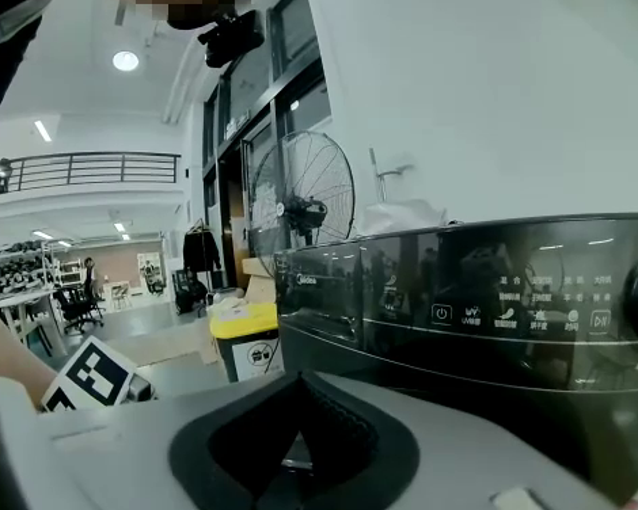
Let me check the distance from the surface at (181, 280) to the surface at (379, 107). Measure in feet. Tell me briefly.
Answer:
Roughly 13.7 feet in a straight line.
Which one's nearer, the surface at (181, 280) or the surface at (312, 345)? Tell me briefly.
Answer:
The surface at (312, 345), by the look of it.
Depth estimate for the surface at (171, 179), please. Measure in feet. Tell me briefly.
Answer:
I'd say 13.7 feet.
In terms of depth, which comes first from the camera: the surface at (379, 107) or the surface at (194, 128)? Tell me briefly.
Answer:
That would be the surface at (379, 107).
The surface at (386, 220) or the surface at (207, 124), which one's closer? Tell me briefly.
Answer:
The surface at (386, 220) is closer.
